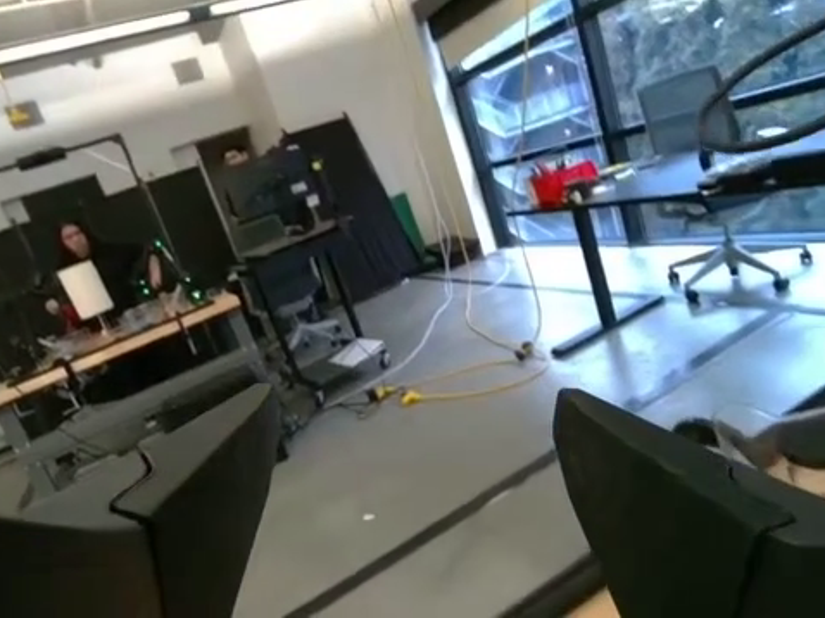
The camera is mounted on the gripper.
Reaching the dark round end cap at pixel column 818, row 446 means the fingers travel 29 cm right, 15 cm down and 22 cm forward.
